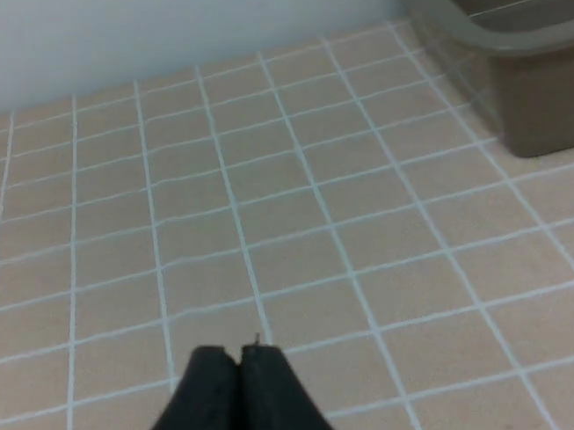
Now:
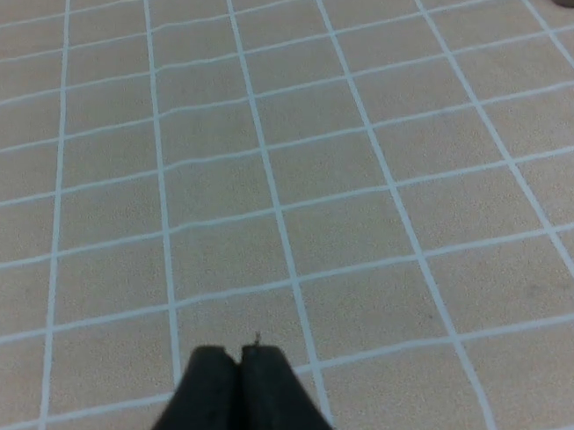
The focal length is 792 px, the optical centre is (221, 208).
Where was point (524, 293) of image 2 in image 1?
[496, 428]
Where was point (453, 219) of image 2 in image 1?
[430, 359]
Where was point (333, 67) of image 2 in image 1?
[317, 216]
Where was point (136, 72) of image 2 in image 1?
[140, 225]
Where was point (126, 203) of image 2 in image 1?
[134, 352]
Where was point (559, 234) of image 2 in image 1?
[524, 371]
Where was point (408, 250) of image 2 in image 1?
[391, 390]
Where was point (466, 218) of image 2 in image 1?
[441, 358]
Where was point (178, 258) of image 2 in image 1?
hidden
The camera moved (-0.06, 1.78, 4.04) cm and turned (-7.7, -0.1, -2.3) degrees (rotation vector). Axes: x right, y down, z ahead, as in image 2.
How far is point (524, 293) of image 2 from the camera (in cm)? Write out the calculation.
Match in image 1: (496, 428)
Lens distortion: small
Without the rotation = (496, 428) rotated by (7.7, 0.1, 2.3) degrees = (483, 327)
Parallax in x = 483 - 524 = -41 px
Pixels from centre = 483 - 221 = 262 px
Depth = (focal length * move right - pixels from centre * move ahead) / parallax = (792 * (-0.06) - 262 * 4.04) / (-41) = (-47.52 - 1058.48) / (-41) = -1106 / (-41) = 27.0 cm
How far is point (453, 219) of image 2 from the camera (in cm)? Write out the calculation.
Match in image 1: (430, 359)
Lens distortion: small
Without the rotation = (430, 359) rotated by (7.7, 0.1, 2.3) degrees = (424, 259)
Parallax in y = 259 - 219 = 40 px
Pixels from centre = 259 - 208 = 51 px
Depth = (focal length * move down - pixels from centre * move ahead) / parallax = (792 * 1.78 - 51 * 4.04) / 40 = (1409.76 - 206.04) / 40 = 1203.72 / 40 = 30.1 cm
